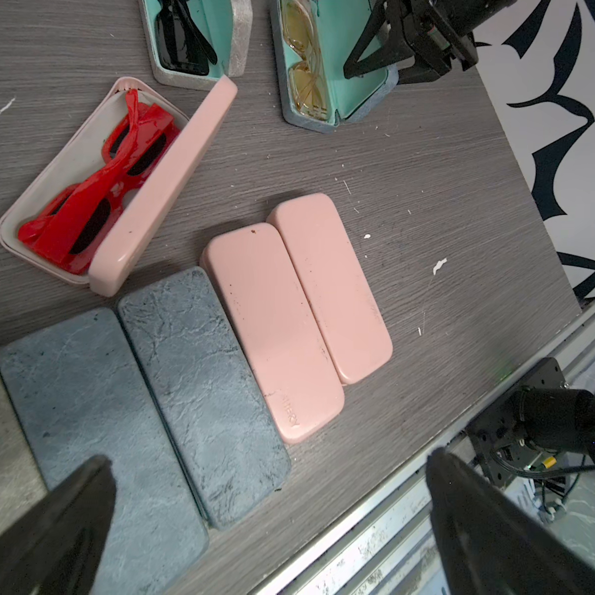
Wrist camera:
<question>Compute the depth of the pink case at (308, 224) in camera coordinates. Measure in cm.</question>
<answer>roughly 30.2 centimeters</answer>
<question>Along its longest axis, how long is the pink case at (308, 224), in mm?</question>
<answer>roughly 161 millimeters</answer>
